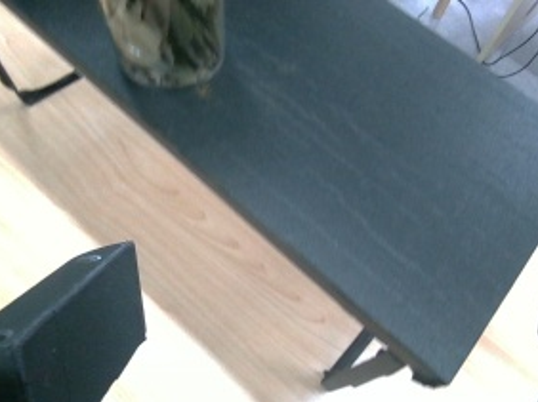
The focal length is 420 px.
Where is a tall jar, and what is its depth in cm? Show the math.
Pixel: (168, 33)
Endpoints: (115, 43), (224, 43)
Span in pixels = 224 - 115 = 109 px
True span: about 5.9 cm
Depth = focal length * true span / span in pixels = 420 * 5.9 / 109 = 22.7 cm
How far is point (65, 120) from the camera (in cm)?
47.7
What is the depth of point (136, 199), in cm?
45.0
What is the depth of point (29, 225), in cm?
41.9
